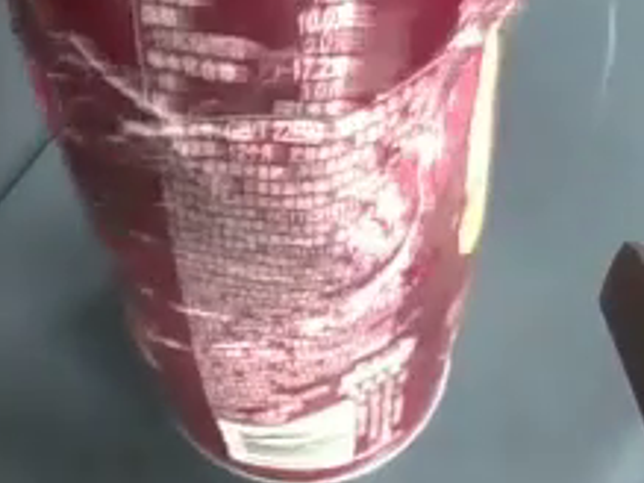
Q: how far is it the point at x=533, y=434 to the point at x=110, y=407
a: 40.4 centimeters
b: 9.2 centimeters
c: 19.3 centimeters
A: b
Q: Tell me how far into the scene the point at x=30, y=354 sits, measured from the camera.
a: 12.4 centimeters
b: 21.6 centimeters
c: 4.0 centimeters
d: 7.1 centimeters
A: b
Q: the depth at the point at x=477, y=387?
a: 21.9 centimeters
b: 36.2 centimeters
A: a
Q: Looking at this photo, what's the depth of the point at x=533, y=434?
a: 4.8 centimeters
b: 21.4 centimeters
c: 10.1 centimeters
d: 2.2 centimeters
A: b
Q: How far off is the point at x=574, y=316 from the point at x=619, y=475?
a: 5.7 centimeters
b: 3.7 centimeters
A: b
